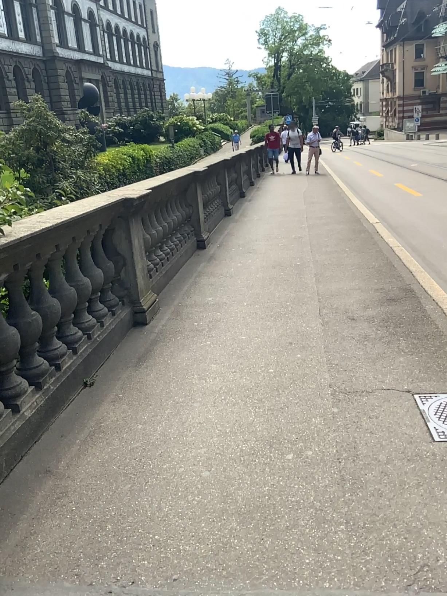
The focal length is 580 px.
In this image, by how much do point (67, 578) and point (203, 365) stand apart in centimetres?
209

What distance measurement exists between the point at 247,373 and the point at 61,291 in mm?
1347

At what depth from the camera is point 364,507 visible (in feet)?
8.13

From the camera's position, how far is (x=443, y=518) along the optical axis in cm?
238

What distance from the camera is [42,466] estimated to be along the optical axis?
2.88m

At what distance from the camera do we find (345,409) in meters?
3.39

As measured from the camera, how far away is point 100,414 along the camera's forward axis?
344cm

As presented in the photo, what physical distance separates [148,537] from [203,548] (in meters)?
0.23

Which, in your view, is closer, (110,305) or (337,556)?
(337,556)

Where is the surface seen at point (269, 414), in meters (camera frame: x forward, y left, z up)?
(3.38, -0.26, -0.67)

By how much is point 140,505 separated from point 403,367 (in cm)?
207

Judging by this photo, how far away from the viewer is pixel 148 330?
15.8 feet

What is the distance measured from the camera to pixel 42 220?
3295mm

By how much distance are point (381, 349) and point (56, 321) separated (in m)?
2.30

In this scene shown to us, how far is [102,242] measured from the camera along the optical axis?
413 centimetres

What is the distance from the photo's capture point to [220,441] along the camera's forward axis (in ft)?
10.1

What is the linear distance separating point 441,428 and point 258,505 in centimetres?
114

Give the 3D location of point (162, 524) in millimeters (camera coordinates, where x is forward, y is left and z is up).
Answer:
(2453, 251, -935)

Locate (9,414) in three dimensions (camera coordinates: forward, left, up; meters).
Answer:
(2.81, 1.02, -0.55)
